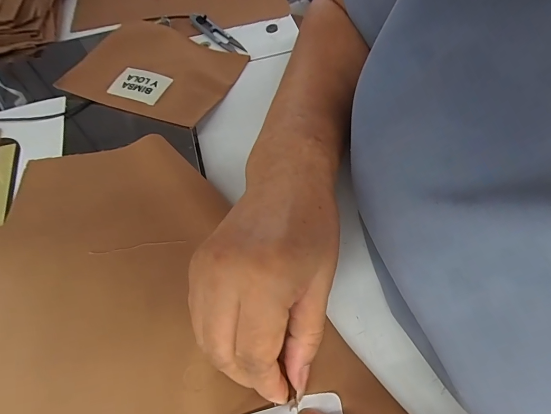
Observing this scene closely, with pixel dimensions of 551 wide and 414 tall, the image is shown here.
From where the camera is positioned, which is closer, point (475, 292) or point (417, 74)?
point (475, 292)

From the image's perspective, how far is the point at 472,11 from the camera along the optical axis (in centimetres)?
16.6

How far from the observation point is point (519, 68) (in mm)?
150

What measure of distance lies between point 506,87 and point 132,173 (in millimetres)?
274

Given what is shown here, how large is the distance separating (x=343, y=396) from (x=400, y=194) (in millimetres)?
117

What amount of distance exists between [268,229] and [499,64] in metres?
0.135

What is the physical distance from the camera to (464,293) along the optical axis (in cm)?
15.2

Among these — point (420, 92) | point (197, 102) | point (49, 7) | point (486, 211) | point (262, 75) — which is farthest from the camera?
point (49, 7)

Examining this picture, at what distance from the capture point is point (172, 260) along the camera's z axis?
0.250 meters

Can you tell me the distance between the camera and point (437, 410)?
0.211 m

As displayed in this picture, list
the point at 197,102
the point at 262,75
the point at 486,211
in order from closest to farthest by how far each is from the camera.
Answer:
the point at 486,211, the point at 197,102, the point at 262,75

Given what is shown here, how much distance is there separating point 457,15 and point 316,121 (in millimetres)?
94

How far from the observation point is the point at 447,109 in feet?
0.556

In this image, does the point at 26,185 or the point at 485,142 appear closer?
the point at 485,142

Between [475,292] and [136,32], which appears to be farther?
[136,32]

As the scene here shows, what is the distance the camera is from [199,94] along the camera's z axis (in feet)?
1.173

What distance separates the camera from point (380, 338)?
236 millimetres

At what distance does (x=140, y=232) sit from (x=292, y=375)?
0.530 feet

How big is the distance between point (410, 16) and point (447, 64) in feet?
0.115

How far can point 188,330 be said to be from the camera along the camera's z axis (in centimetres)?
22.4

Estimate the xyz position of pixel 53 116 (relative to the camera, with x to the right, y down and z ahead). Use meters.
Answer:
(-0.225, -0.092, 0.338)

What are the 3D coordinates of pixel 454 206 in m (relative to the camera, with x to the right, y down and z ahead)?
(0.081, 0.000, 0.150)

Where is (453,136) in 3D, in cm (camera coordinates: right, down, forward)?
(8.7, -3.4, 16.3)
